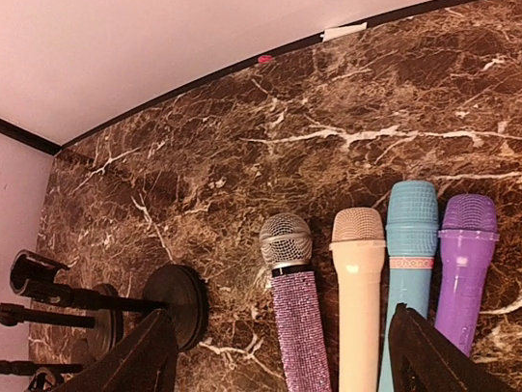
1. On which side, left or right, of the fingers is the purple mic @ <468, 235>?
right
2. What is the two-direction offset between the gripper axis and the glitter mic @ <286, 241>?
0.2cm to the right / 9.9cm down
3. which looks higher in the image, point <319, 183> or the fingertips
point <319, 183>
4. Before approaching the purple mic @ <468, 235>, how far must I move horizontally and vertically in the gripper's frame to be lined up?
13.3cm to the right / 5.1cm down
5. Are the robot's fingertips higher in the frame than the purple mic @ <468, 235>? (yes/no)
no
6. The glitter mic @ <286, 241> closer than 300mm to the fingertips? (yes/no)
yes
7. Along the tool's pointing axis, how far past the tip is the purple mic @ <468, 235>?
approximately 10.4cm
